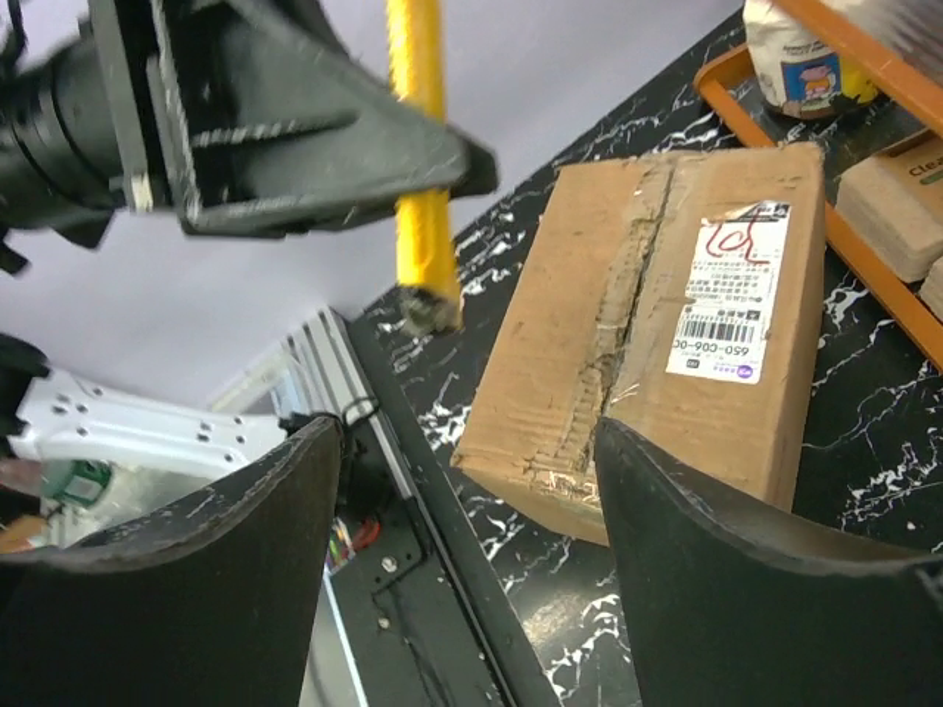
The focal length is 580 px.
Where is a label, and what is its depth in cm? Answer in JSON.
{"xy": [718, 345], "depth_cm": 33.4}
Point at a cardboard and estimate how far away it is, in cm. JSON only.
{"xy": [892, 192], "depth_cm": 44.8}
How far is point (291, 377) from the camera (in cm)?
79.1
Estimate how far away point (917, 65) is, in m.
0.411
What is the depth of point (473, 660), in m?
0.501
